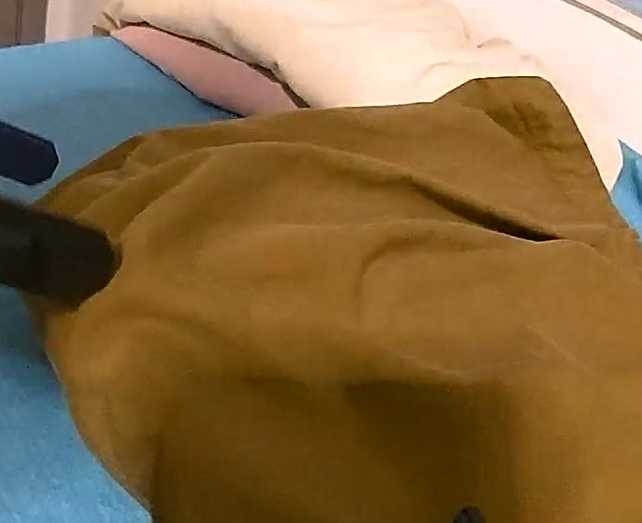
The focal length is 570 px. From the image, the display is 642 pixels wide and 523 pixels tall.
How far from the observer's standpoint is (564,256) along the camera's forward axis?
197mm

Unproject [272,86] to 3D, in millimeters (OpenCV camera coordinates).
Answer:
(-28, -105, 330)

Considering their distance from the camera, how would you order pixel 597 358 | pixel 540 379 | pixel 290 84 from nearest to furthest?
1. pixel 540 379
2. pixel 597 358
3. pixel 290 84

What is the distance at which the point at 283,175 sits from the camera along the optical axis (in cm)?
17.8

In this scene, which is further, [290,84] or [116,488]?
[290,84]

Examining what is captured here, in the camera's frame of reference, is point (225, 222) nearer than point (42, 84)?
Yes

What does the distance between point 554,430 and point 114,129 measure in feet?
0.94

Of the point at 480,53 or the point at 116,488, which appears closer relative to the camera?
the point at 116,488

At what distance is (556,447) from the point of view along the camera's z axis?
4.99 inches

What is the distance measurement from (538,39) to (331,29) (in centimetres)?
24.0

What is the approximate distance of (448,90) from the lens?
0.28 metres

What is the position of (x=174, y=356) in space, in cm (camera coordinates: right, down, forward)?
(-3.5, 2.2, 13.2)

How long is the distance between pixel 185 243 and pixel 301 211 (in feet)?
0.13

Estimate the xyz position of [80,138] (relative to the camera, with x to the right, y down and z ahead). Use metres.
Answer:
(-0.135, -0.074, 0.302)

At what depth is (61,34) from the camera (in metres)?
1.24

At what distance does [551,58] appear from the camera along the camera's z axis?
0.46 meters

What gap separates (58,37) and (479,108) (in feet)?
4.26

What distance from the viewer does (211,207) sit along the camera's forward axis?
157 mm

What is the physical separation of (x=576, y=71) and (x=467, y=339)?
39.1 centimetres

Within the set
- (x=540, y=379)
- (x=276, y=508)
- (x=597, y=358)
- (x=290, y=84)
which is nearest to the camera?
(x=276, y=508)

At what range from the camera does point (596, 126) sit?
40.3 cm

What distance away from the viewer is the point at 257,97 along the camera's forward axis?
339mm

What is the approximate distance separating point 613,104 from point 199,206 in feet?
1.34
